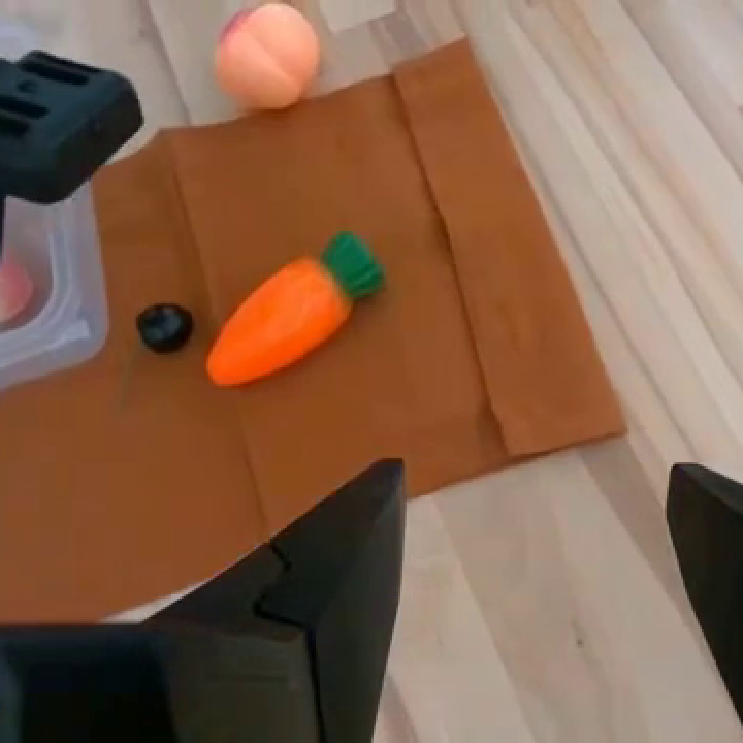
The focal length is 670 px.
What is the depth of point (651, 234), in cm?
34.4
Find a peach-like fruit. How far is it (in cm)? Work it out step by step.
Location: (267, 50)
Endpoints: (215, 55), (318, 55)
Apparent span = 318 - 215 = 103 px
Physical span ~ 5.2 cm
Distance = focal length * physical span / apparent span = 670 * 5.2 / 103 = 33.8 cm
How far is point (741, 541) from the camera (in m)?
0.085
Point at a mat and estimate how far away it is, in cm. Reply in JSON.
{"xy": [368, 246], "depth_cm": 34.3}
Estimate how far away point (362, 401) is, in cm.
31.9
